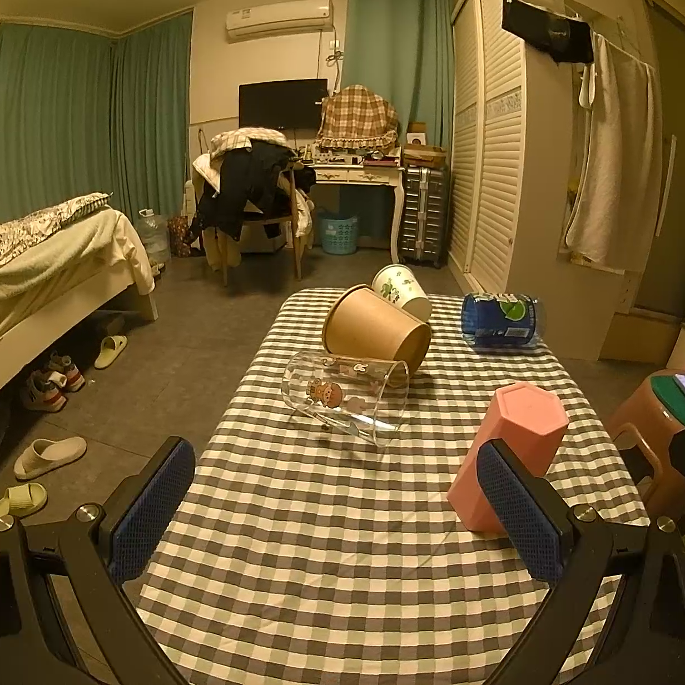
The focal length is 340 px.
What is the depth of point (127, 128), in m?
2.518
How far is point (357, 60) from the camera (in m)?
2.040
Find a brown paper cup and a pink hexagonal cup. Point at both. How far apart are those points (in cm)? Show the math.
Brown paper cup: pixel (376, 333), depth ≈ 33.5 cm
Pink hexagonal cup: pixel (522, 425), depth ≈ 17.0 cm
Gap across the image ≈ 8.7 cm
Depth gap = 33.5 - 17.0 = 16.5 cm
Distance = sqrt(gap across the image^2 + depth gap^2) = sqrt(8.7^2 + 16.5^2) = 18.7 cm
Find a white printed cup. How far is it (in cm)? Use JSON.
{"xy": [401, 291], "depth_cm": 46.5}
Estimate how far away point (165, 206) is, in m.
2.937
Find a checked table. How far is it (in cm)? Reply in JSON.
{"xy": [336, 518], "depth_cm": 22.2}
